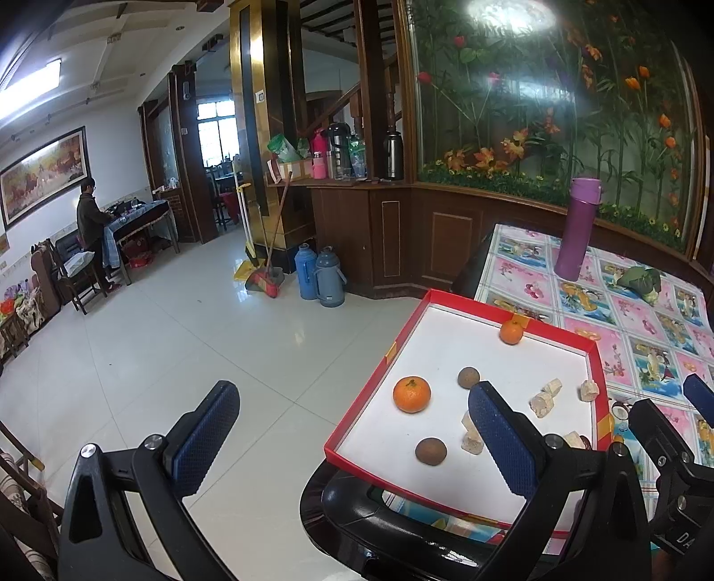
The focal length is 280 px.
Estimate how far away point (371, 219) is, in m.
1.528
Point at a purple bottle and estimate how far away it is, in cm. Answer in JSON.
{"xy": [579, 196], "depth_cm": 37.1}
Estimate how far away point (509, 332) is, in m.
0.306
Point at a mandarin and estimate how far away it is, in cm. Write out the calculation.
Pixel: (413, 392)
Edges: (392, 394), (430, 394)
Size in the image = 430 - 392 = 38 px
Real size ~ 3.5 cm
Depth = focal length * real size / size in the image = 280 * 3.5 / 38 = 25.8 cm
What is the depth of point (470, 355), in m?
0.305
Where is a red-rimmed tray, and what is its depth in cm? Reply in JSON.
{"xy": [450, 334], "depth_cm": 33.9}
